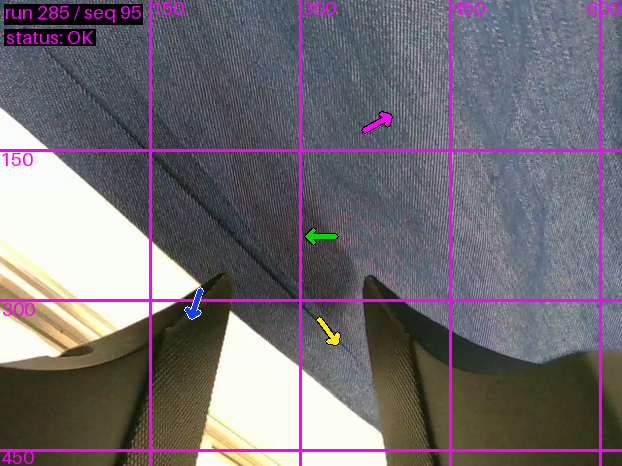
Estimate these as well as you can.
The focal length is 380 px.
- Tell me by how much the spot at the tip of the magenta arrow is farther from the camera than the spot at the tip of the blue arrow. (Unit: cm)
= 3.1
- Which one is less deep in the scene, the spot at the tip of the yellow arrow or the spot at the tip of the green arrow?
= spot at the tip of the green arrow
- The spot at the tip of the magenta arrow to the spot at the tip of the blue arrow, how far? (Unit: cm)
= 9.1
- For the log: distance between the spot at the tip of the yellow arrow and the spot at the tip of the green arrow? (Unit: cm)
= 6.7
